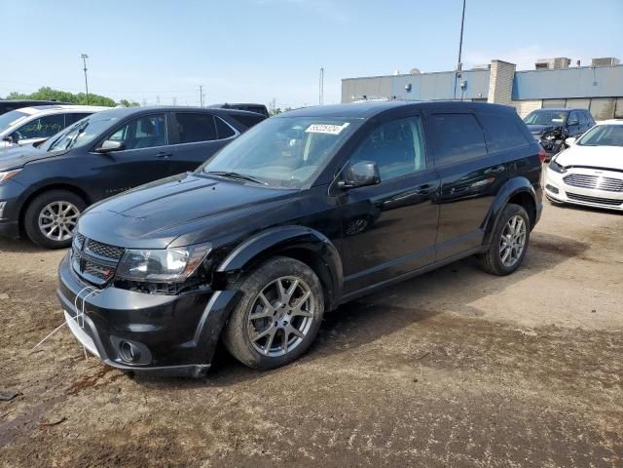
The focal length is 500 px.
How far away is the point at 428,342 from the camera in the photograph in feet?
12.2

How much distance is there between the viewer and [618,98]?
2927cm

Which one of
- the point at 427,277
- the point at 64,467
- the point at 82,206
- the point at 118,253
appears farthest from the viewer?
the point at 82,206

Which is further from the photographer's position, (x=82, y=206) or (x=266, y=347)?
(x=82, y=206)

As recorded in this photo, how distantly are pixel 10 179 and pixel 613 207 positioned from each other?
8.80 m

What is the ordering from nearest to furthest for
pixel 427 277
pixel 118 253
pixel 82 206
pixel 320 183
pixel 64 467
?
1. pixel 64 467
2. pixel 118 253
3. pixel 320 183
4. pixel 427 277
5. pixel 82 206

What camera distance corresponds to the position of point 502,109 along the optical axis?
5293mm

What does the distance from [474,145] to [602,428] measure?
2.75 meters

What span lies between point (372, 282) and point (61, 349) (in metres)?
2.32

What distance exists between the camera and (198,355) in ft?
9.69

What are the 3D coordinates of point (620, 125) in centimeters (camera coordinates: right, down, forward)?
(583, -205, 948)

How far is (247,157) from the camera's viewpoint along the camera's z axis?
420cm

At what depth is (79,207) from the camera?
6.29 metres

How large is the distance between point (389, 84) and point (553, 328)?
35585 mm

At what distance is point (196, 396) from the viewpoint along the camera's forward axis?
9.94ft

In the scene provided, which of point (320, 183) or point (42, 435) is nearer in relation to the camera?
point (42, 435)

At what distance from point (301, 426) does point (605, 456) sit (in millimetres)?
1545

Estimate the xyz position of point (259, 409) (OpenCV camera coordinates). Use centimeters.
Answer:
(-30, 101, 290)

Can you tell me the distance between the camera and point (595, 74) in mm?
29609

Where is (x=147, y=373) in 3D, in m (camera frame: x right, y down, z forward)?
(-0.96, 0.82, 2.94)

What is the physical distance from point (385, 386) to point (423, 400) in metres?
0.25

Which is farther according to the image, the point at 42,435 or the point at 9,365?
the point at 9,365

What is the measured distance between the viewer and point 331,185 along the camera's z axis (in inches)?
140
